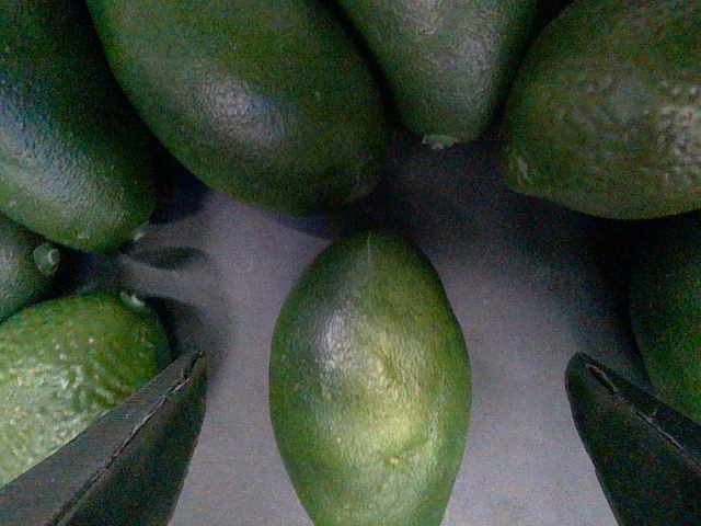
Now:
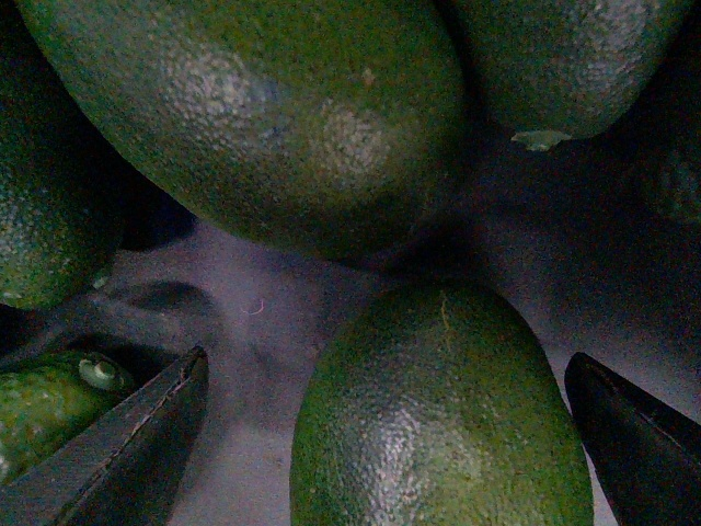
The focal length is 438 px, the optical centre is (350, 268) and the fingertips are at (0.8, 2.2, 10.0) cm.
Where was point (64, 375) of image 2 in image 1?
[110, 297]
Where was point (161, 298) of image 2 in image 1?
[176, 261]
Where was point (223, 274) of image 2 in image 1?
[223, 241]
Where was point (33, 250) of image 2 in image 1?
[102, 205]
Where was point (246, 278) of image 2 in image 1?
[240, 244]
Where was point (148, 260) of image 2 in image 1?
[166, 231]
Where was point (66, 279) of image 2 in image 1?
[119, 228]
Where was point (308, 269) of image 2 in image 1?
[285, 237]
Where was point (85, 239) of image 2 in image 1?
[134, 202]
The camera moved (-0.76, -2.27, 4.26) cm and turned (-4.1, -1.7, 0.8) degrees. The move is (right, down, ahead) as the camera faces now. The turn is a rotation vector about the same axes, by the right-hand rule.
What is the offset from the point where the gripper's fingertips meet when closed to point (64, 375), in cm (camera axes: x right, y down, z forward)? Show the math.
Match in image 1: (110, 297)
Lens distortion: small
Corrected for the turn = (110, 297) rotated by (4.1, 1.7, -0.8) degrees = (127, 269)
Disparity in y = 269 - 375 = -106 px
Pixels from centre = 269 - 268 = 1 px
Depth = (focal length × move down - pixels from centre × move ahead) / disparity = (438 × (-2.27) - 1 × 4.26) / (-106) = (-994.26 - 4.26) / (-106) = -998.52 / (-106) = 9.4 cm
Right of the camera = (x - centre x) × depth / focal length = (64 - 350) × 9.4 / 438 = -6.1 cm
Down from the camera = (y - centre y) × depth / focal length = (375 - 268) × 9.4 / 438 = 2.3 cm
From the fingertips = (right, down, depth) - fingertips = (-6.1, 2.3, 9.4) - (0.8, 2.2, 10.0) = (-6.9, 0.1, -0.6) cm
Between the fingers? no
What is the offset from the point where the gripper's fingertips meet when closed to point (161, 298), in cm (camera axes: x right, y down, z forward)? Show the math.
Match in image 1: (176, 261)
Lens distortion: small
Corrected for the turn = (176, 261) rotated by (4.1, 1.7, -0.8) degrees = (190, 232)
Disparity in y = 232 - 298 = -66 px
Pixels from centre = 232 - 268 = -36 px
Depth = (focal length × move down - pixels from centre × move ahead) / disparity = (438 × (-2.27) - (-36) × 4.26) / (-66) = (-994.26 - (-153.36)) / (-66) = -840.9 / (-66) = 12.7 cm
Right of the camera = (x - centre x) × depth / focal length = (161 - 350) × 12.7 / 438 = -5.5 cm
Down from the camera = (y - centre y) × depth / focal length = (298 - 268) × 12.7 / 438 = 0.9 cm
From the fingertips = (right, down, depth) - fingertips = (-5.5, 0.9, 12.7) - (0.8, 2.2, 10.0) = (-6.3, -1.3, 2.7) cm
Between the fingers? no
